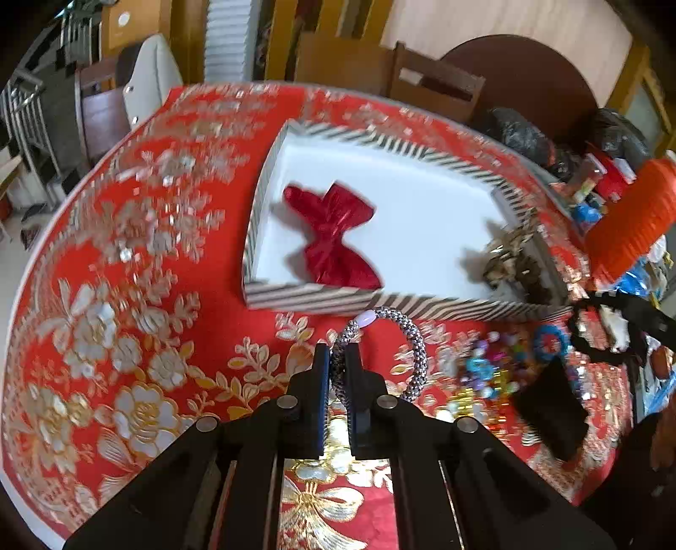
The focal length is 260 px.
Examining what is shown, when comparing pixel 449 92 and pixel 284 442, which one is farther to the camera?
pixel 449 92

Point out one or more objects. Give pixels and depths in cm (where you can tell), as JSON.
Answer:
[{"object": "black pouch", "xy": [554, 406]}, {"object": "grey beaded bracelet", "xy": [402, 334]}, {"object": "orange lantern", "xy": [634, 212]}, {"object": "leopard-print bow", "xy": [511, 258]}, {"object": "striped box", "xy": [296, 296], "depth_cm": 15.3}, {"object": "red bow", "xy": [334, 237], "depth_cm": 19.2}]

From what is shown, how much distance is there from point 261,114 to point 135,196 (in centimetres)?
25.0

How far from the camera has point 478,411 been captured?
161 millimetres

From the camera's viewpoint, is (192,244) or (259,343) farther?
(192,244)

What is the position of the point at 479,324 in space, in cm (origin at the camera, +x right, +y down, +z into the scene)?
(12.6, 3.6, 20.6)

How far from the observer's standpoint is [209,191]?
22.5cm

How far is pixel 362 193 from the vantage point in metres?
0.259

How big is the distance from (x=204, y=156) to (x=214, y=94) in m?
0.273

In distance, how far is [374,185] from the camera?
272 millimetres

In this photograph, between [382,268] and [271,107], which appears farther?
[271,107]

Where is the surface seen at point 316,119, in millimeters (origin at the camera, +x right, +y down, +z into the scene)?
(-36, -265, 359)

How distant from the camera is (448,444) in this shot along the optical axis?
0.062 m

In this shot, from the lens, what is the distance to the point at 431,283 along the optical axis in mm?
214

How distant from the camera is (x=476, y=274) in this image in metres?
0.234

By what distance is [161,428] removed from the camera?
113mm

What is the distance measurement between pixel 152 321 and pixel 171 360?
0.034 metres
